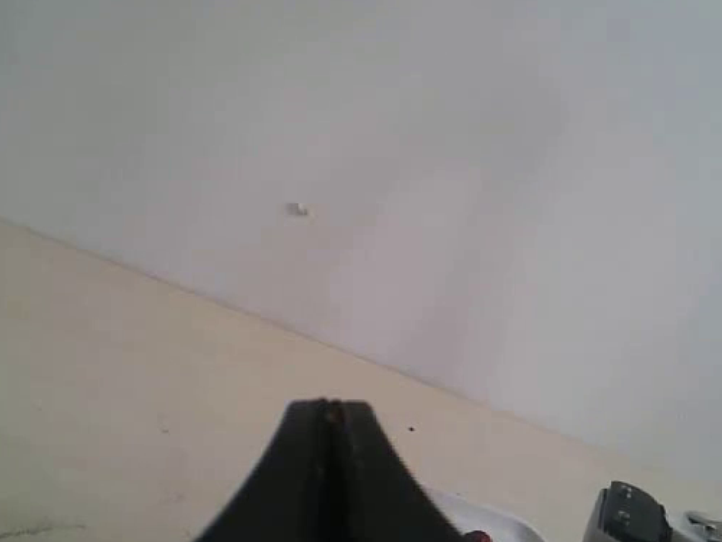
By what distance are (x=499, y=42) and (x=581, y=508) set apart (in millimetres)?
456

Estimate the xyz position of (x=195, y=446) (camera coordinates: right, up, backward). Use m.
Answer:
(-0.116, -0.123, -0.494)

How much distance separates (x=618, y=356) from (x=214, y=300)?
46.5 cm

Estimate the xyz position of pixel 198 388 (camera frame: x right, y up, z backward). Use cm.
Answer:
(-13.0, -9.3, -56.0)

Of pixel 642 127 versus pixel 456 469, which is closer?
pixel 456 469

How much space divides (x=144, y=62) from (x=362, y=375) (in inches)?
14.52

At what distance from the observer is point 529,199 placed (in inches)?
28.47

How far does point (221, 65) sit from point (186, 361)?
25.7 cm

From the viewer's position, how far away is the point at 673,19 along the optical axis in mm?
665

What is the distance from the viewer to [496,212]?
2.374 ft

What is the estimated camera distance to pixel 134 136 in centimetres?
62.7

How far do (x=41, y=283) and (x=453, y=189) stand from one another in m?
0.388

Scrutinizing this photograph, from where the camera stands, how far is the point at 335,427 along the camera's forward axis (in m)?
0.104

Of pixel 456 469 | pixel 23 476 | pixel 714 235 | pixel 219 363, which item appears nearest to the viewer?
pixel 23 476

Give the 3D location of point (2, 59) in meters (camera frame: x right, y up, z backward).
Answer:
(-0.298, 0.176, -0.580)

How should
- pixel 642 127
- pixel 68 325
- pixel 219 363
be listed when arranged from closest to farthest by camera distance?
pixel 68 325 → pixel 219 363 → pixel 642 127

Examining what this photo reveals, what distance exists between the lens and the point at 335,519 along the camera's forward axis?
9.9 cm

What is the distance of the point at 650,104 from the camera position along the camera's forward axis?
0.698 metres

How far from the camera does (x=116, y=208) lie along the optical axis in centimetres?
65.3

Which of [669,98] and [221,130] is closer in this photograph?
[221,130]

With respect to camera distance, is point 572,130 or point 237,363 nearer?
point 237,363

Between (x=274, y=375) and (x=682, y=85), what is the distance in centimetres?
47.3

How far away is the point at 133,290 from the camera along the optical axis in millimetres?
650
